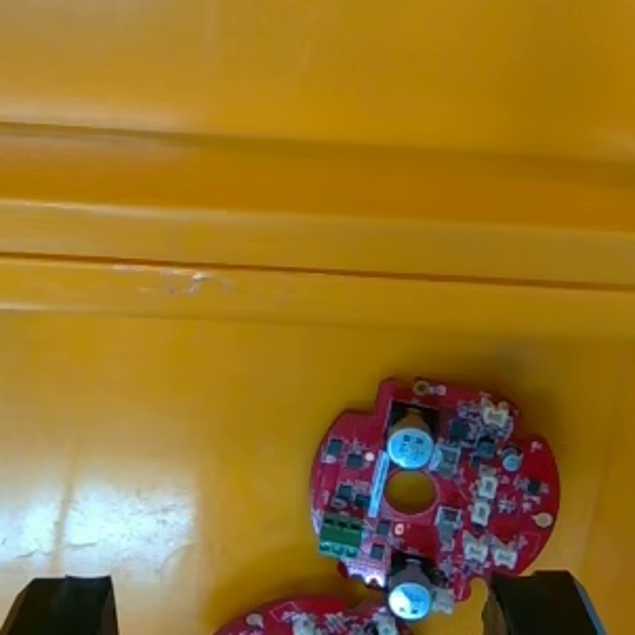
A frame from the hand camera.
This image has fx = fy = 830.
How wide does the hand have to open to take the red circuit board seen at (484, 472) in centimetres?
Answer:
9.0
Checking: how far is the red circuit board seen at (484, 472) from my camera right now in centimetres?
Answer:
29.6
